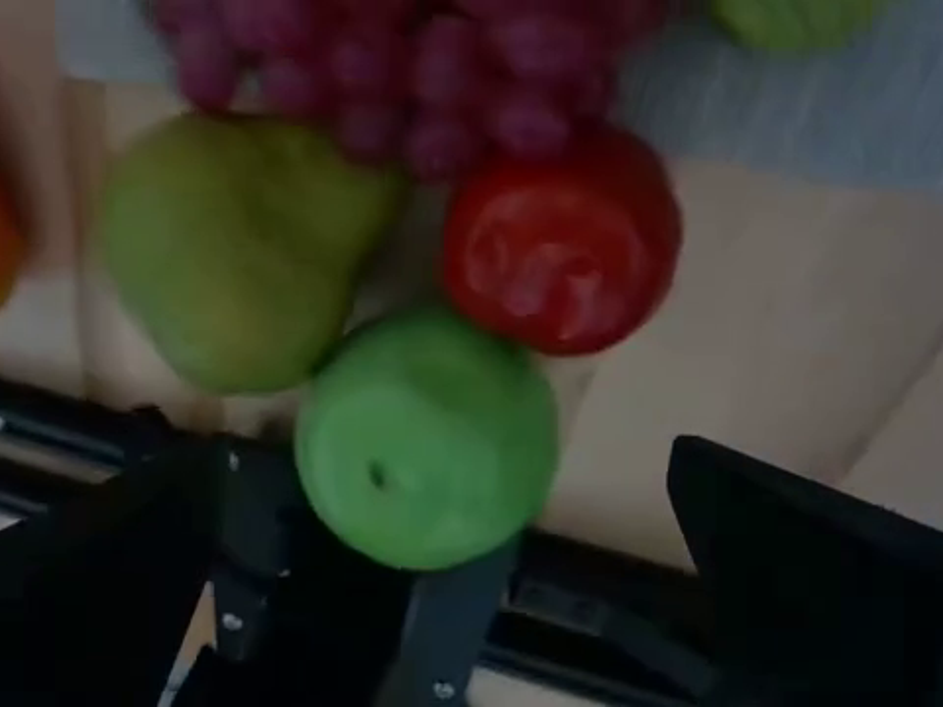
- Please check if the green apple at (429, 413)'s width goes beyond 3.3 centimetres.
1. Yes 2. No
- 1
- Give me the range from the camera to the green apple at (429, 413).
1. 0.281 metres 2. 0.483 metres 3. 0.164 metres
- 3
